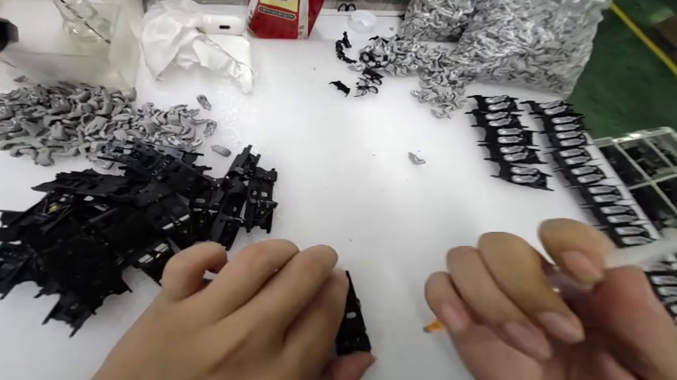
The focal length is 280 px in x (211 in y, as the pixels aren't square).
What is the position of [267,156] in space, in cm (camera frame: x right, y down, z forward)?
(-5.6, -3.4, 21.4)

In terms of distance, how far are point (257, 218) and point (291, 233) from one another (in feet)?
0.11

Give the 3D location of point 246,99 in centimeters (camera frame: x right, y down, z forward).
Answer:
(-7.6, -10.0, 21.4)

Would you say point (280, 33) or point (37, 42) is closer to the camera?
point (37, 42)

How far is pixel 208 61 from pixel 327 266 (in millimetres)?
205

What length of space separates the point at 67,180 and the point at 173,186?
0.06 metres

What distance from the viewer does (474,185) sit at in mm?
269

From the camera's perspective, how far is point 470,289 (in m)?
0.15

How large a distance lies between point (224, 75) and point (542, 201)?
31.0cm

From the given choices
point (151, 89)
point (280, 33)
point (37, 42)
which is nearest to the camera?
point (37, 42)

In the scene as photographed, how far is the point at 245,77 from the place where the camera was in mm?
207

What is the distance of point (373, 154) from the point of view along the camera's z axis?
0.794 feet

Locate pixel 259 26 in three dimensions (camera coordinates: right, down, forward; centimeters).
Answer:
(-7.2, -20.4, 22.9)

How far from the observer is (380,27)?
1.008 feet

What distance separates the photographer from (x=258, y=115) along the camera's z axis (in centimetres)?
21.6

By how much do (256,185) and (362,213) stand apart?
3.41 inches

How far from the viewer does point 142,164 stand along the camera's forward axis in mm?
148

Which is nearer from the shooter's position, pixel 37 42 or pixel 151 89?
pixel 37 42

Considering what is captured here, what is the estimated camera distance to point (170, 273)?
12.8cm

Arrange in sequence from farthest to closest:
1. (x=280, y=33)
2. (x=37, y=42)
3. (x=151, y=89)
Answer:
(x=280, y=33), (x=151, y=89), (x=37, y=42)

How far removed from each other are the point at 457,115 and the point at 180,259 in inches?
11.01

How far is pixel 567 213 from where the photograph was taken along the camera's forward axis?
29.6 centimetres
